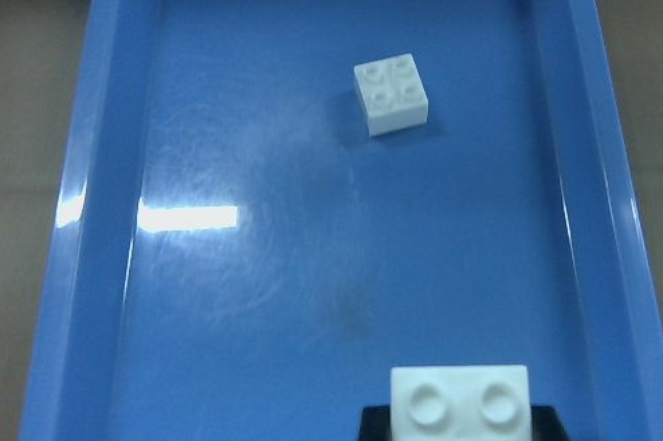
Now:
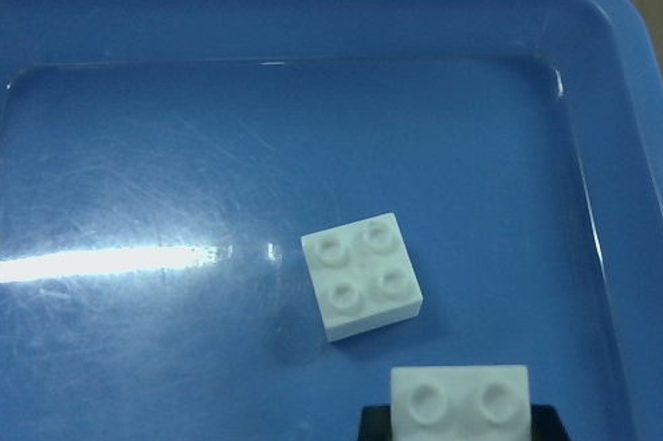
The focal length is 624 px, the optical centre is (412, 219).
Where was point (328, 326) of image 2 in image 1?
[370, 121]
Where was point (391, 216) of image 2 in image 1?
[410, 56]
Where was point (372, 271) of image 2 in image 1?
[397, 86]
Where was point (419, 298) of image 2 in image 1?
[425, 104]
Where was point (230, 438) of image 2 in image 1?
[311, 187]
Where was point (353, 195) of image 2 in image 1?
[386, 52]
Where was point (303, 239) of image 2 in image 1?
[356, 69]
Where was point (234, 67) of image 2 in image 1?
out of view
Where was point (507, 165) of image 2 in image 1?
[489, 35]
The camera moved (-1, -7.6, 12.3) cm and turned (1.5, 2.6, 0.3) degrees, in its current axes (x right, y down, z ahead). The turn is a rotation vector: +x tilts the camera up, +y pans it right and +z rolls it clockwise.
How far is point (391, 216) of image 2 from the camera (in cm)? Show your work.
Same point in image 1: (410, 56)
Lens distortion: small
With the camera's turn undone = (410, 56) rotated by (-1.5, -2.6, -0.3) degrees = (381, 73)
Disparity in y = 73 - 216 = -143 px
Pixels from centre = 73 - 219 = -146 px
Depth = (focal length * move down - pixels from centre * move ahead) / disparity = (624 * (-7.6) - (-146) * 12.3) / (-143) = (-4742.4 - (-1795.8)) / (-143) = -2946.6 / (-143) = 20.6 cm
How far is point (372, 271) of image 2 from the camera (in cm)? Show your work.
Same point in image 1: (397, 86)
Lens distortion: small
With the camera's turn undone = (397, 86) rotated by (-1.5, -2.6, -0.3) degrees = (368, 103)
Disparity in y = 103 - 271 = -168 px
Pixels from centre = 103 - 219 = -116 px
Depth = (focal length * move down - pixels from centre * move ahead) / disparity = (624 * (-7.6) - (-116) * 12.3) / (-168) = (-4742.4 - (-1426.8)) / (-168) = -3315.6 / (-168) = 19.7 cm
